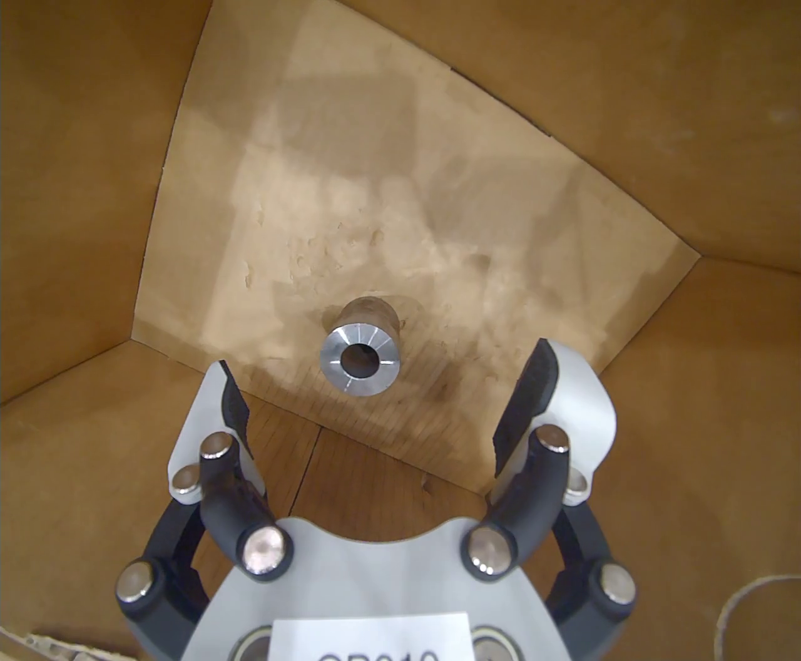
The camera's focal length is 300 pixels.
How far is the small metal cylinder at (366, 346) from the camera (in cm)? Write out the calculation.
Actual size ≈ 3.5 cm
Edge pixels: (323, 346), (399, 346)
Apparent size = 399 - 323 = 76 px
Depth = focal length × actual size / apparent size = 300 × 3.5 / 76 = 13.8 cm
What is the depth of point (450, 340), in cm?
19.4
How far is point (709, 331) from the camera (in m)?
0.144
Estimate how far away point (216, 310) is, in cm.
19.1
